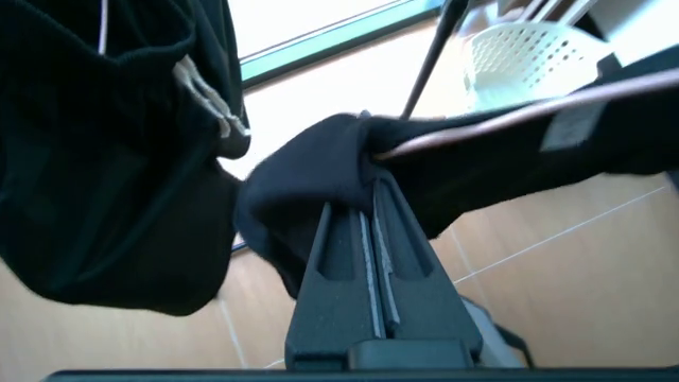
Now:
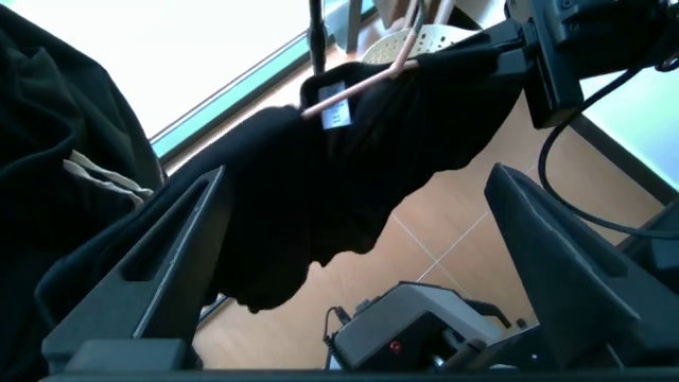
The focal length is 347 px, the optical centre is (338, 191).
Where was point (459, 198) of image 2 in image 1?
[518, 219]
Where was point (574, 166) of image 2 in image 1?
[658, 224]
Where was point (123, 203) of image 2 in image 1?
[211, 125]
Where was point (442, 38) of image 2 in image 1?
[565, 43]
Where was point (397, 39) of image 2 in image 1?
[513, 31]
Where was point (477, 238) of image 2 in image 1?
[522, 264]
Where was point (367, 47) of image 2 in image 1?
[475, 30]
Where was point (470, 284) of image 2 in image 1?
[500, 308]
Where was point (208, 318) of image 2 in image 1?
[236, 253]
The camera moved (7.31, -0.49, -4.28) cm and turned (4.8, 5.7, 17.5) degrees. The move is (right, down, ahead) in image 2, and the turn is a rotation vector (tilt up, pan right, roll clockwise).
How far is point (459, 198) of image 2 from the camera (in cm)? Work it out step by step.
Match in image 1: (518, 219)
Lens distortion: small
With the camera's turn undone = (518, 219) rotated by (-4.8, -5.7, -17.5) degrees = (482, 198)
Disparity in x = 482 − 459 = 23 px
Pixels from centre = 482 − 338 = 144 px
Depth = (focal length × move right − pixels from centre × move ahead) ÷ disparity = (347 × 7.31 − 144 × (-4.28)) ÷ 23 = (2536.57 − (-616.32)) ÷ 23 = 3152.89 ÷ 23 = 137.1 cm
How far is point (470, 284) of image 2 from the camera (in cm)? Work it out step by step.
Match in image 1: (500, 308)
Lens distortion: small
With the camera's turn undone = (500, 308) rotated by (-4.8, -5.7, -17.5) degrees = (495, 286)
Disparity in x = 495 − 470 = 25 px
Pixels from centre = 495 − 338 = 157 px
Depth = (focal length × move right − pixels from centre × move ahead) ÷ disparity = (347 × 7.31 − 157 × (-4.28)) ÷ 25 = (2536.57 − (-671.96)) ÷ 25 = 3208.53 ÷ 25 = 128.3 cm
